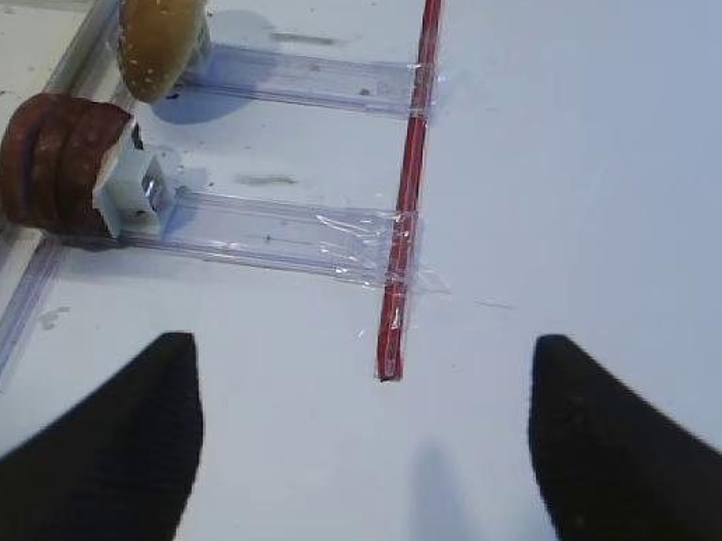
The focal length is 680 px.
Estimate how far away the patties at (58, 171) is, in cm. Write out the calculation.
Physical span: about 6.1 cm
Edge pixels: (47, 231), (72, 96)
Span in the image = sqrt((72 - 47)^2 + (231 - 96)^2) = 137 px
Distance from the camera = focal length * physical span / span in the image = 680 * 6.1 / 137 = 30.3 cm
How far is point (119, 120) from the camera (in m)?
0.311
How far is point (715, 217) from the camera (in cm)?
35.1
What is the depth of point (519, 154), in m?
0.373
